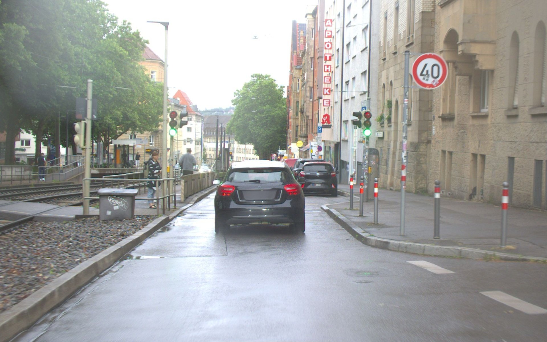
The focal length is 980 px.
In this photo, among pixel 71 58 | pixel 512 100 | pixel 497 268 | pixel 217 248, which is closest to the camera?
pixel 497 268

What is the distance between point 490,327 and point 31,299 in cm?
462

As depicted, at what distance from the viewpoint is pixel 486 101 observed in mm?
28834

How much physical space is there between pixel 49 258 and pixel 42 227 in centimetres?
716

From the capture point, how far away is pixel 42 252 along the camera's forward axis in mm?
15566

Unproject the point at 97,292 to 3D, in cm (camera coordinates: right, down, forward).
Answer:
(-199, 142, 1112)

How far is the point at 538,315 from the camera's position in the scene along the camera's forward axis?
9319 mm

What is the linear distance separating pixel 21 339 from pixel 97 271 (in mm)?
3785

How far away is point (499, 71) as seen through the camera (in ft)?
87.3

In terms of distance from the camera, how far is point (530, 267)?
12536 mm

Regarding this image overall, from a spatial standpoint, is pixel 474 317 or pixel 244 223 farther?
pixel 244 223

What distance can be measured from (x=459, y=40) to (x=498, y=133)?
357 centimetres

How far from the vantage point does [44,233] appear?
1988 cm

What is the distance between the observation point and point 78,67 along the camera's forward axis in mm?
69687

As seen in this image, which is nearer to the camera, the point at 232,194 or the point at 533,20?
the point at 232,194

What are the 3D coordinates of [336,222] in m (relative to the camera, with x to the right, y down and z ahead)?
(1.49, 1.26, 22.59)

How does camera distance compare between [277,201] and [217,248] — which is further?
[277,201]

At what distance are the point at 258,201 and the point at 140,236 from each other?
7.46 feet

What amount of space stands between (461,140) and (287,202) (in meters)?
14.6

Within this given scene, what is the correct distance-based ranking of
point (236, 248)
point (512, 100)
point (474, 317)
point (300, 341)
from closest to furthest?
point (300, 341) < point (474, 317) < point (236, 248) < point (512, 100)

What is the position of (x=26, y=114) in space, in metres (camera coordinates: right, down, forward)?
(-18.72, -4.01, 74.69)

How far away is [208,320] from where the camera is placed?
9.09 m

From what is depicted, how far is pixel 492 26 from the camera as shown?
85.9 ft
